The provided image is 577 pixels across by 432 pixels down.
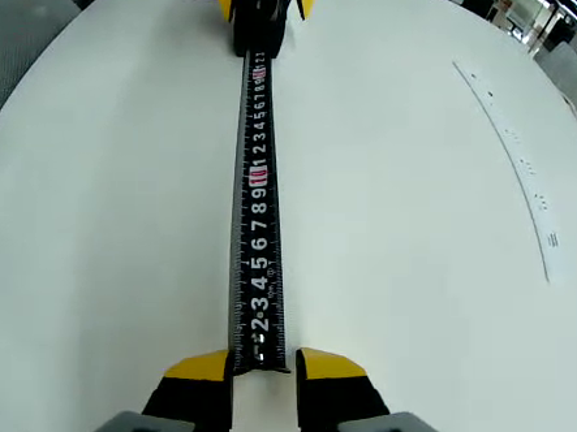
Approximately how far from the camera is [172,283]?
13.3 centimetres

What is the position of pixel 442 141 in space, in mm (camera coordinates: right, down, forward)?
(134, -65, 207)

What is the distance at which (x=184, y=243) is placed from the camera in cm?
14.2

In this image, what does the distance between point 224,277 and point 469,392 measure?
17.7 centimetres

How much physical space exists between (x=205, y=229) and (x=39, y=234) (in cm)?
12.0

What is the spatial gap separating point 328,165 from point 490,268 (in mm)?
145

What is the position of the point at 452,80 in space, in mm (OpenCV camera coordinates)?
(201, -163, 260)

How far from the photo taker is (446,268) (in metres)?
0.158

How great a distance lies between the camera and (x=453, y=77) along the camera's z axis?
26.5 cm

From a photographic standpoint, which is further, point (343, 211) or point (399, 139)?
point (399, 139)

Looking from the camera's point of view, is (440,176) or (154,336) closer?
(154,336)

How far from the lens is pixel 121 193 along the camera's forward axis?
0.149 meters

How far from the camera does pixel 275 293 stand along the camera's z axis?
0.124 m

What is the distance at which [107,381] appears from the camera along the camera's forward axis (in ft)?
0.340

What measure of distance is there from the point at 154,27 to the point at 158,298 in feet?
0.958

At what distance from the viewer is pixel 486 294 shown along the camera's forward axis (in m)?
0.155

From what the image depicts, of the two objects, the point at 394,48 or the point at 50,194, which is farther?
the point at 394,48

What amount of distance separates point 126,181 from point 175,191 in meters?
0.035

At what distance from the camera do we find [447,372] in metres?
0.130

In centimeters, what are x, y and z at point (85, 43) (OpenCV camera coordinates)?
(-24.2, -21.6, 21.8)

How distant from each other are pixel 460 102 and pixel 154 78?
0.306 m

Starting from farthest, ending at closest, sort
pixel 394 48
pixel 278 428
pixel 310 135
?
pixel 394 48 > pixel 310 135 > pixel 278 428

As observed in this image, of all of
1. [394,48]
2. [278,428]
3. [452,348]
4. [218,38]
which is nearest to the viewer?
[278,428]
